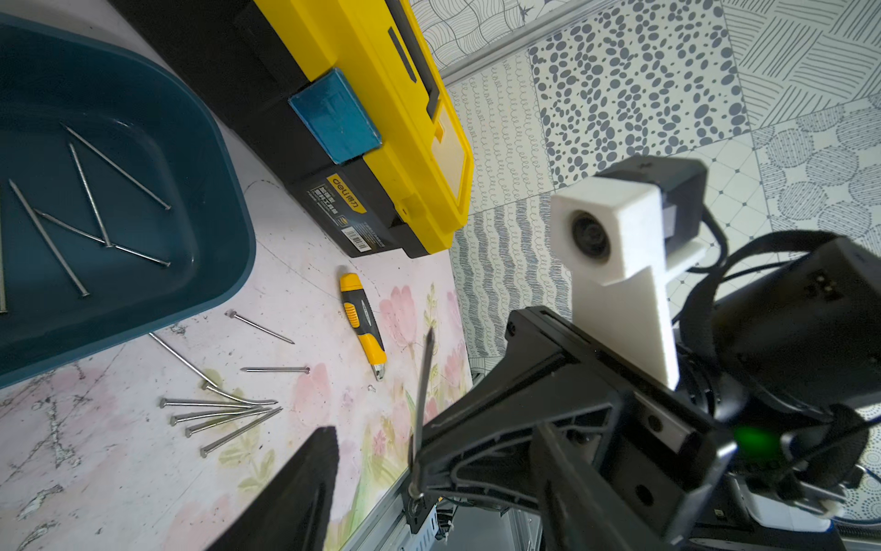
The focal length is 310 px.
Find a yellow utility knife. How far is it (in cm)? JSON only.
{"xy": [356, 305], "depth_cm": 41.2}
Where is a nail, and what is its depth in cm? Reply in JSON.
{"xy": [212, 446], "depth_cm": 26.0}
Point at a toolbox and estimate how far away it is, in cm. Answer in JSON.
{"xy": [319, 79], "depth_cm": 24.5}
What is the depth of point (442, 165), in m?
0.343
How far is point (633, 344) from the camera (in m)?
0.135
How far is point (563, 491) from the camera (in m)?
0.077
